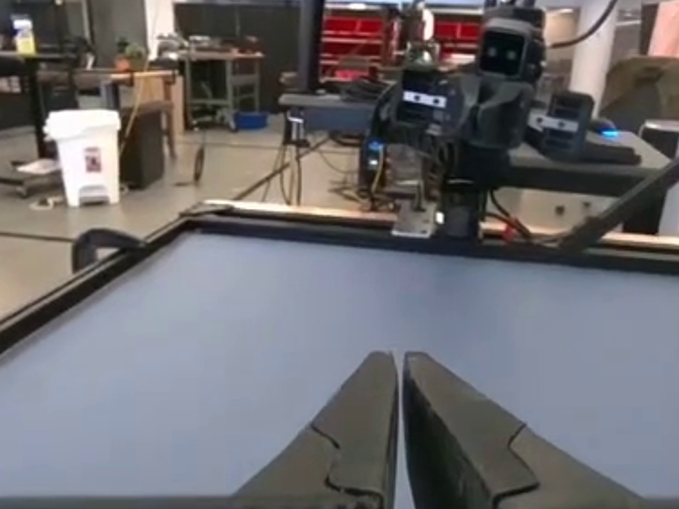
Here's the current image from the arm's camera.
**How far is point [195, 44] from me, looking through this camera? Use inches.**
It's 205.6 inches away.

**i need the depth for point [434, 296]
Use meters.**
That's 0.617 meters.

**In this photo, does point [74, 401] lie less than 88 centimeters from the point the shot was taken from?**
Yes.

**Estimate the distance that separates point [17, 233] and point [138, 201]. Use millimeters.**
Just about 878 millimeters.

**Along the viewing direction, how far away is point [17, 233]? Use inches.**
It's roughly 132.2 inches from the lens.

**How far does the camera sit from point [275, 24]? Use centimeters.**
Its depth is about 526.6 centimeters.

